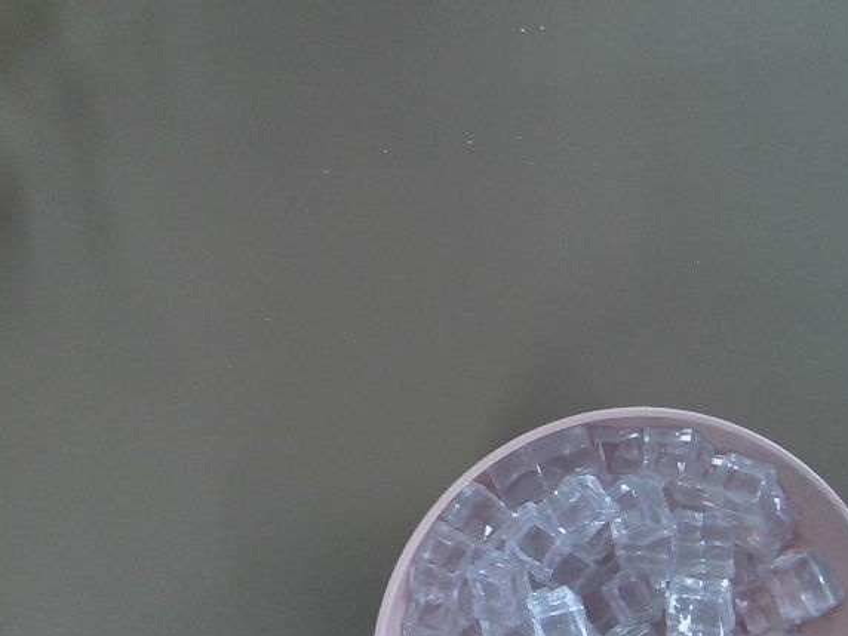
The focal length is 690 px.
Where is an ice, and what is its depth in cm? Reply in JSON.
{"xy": [802, 581], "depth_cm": 28.9}
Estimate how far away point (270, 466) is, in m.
0.349
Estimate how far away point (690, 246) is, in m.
0.355
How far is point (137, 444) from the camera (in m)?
0.347
